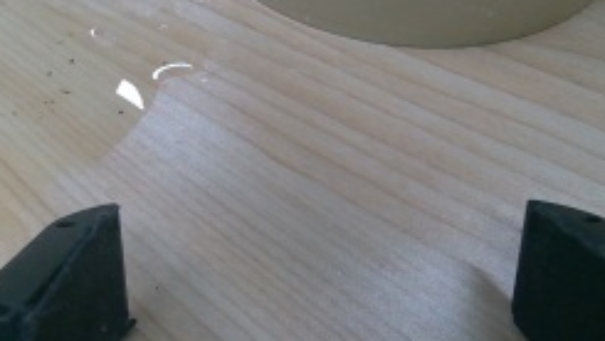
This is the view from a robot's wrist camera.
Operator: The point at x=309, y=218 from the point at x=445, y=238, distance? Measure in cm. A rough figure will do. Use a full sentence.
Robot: The Euclidean distance from the point at x=309, y=218 to the point at x=445, y=238 measures 3cm.
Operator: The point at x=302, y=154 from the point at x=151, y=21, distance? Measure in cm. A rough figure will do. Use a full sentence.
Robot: The Euclidean distance from the point at x=302, y=154 to the point at x=151, y=21 measures 6cm.
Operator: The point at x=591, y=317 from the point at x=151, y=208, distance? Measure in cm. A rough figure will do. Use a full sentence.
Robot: The Euclidean distance from the point at x=591, y=317 to the point at x=151, y=208 measures 8cm.
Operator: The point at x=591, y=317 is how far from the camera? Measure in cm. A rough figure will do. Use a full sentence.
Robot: In this image, the depth of the point at x=591, y=317 is roughly 7cm.
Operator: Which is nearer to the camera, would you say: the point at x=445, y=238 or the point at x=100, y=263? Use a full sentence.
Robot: Comparing the point at x=445, y=238 and the point at x=100, y=263, the smaller distance from the camera belongs to the point at x=100, y=263.
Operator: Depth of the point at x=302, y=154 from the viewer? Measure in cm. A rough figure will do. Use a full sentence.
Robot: The estimated depth of the point at x=302, y=154 from the camera is 12cm.
